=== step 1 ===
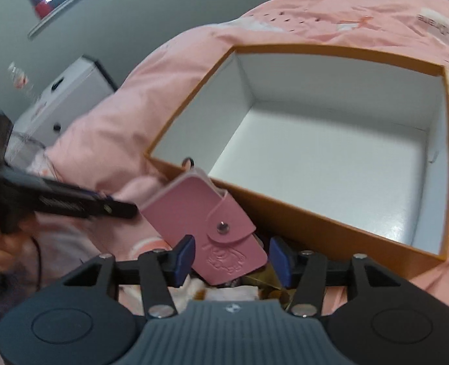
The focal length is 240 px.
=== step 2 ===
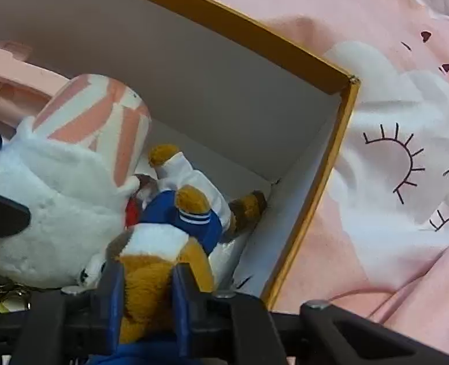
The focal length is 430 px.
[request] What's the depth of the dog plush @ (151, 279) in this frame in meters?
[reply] 0.138
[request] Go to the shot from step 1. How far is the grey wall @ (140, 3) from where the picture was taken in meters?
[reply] 1.029
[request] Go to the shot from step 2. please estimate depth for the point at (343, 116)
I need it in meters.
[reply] 0.168
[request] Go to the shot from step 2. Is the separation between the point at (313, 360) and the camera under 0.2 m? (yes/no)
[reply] Yes
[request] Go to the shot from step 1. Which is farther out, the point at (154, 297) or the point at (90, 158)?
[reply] point at (90, 158)
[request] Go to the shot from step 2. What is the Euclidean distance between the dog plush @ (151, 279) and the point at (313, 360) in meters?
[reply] 0.071
